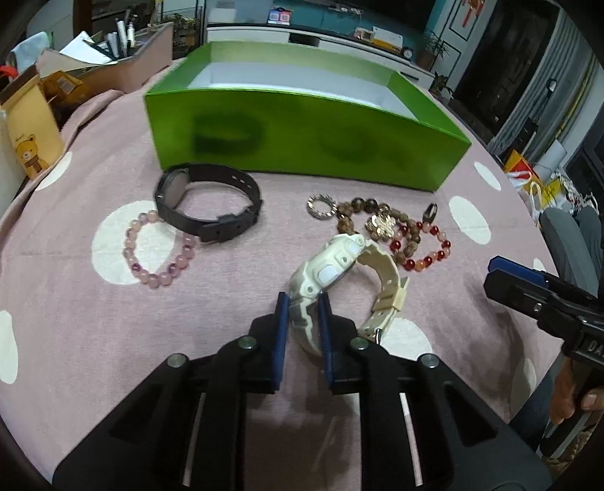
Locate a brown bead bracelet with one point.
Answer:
[355, 208]

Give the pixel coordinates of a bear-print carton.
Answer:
(30, 140)

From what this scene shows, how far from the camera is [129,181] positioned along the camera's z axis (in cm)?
15.4

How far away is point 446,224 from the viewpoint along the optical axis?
0.656 feet

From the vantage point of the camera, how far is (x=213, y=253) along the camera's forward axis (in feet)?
0.46

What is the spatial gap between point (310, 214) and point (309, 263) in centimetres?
6.6

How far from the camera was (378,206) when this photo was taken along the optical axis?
0.18 m

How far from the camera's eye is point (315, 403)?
10.3 centimetres

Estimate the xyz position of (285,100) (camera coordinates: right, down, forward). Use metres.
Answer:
(-0.011, -0.089, 0.130)

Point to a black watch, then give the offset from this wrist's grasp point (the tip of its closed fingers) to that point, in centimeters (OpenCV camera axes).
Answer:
(211, 204), offset (-6.5, -6.0, 2.8)

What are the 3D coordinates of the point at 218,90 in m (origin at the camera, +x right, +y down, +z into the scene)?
(-0.052, -0.093, 0.116)

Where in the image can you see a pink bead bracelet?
(159, 253)

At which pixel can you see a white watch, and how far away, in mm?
(332, 268), 106 mm

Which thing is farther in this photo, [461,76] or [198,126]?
[461,76]

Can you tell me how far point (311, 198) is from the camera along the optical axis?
0.17m

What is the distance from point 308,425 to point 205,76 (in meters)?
0.36

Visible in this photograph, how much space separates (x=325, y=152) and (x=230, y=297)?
0.411ft

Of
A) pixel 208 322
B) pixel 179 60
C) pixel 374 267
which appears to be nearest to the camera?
pixel 208 322

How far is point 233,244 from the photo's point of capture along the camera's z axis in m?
0.14

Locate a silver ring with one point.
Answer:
(321, 206)

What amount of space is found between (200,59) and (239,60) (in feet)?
0.23

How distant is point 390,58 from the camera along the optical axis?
4.644 feet

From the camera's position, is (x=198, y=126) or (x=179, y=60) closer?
(x=198, y=126)
